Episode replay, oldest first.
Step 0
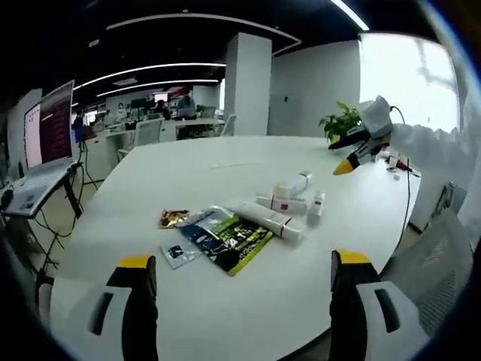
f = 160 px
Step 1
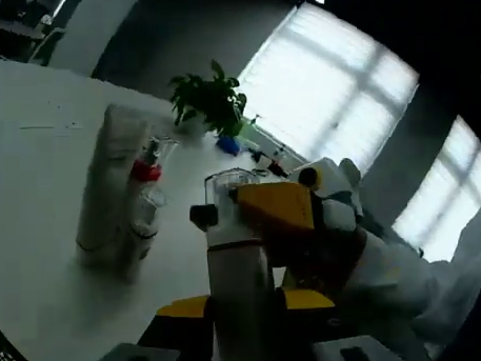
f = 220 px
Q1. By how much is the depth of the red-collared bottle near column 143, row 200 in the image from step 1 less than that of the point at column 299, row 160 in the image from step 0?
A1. 53.7 cm.

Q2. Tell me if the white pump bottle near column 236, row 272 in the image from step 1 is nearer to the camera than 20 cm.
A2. Yes.

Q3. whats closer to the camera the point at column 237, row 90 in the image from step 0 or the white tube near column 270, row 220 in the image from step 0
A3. The white tube near column 270, row 220 in the image from step 0.

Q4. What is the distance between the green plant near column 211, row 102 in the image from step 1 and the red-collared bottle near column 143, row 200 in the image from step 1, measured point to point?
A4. 80.0 cm.

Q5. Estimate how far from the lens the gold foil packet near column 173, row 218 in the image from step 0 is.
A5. 31.8 cm.

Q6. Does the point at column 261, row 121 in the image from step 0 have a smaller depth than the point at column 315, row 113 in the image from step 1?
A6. No.

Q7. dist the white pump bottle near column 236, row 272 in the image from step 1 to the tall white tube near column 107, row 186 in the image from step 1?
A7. 14.1 cm.

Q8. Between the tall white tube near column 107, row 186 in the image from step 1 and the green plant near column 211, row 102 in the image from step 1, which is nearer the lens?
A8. The tall white tube.

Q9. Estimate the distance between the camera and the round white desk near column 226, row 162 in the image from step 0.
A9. 66.0 cm.

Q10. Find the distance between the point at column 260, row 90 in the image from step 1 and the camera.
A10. 246.3 cm.

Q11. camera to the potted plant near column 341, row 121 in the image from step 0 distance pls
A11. 83.3 cm.

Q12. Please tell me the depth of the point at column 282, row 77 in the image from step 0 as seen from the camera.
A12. 321.2 cm.

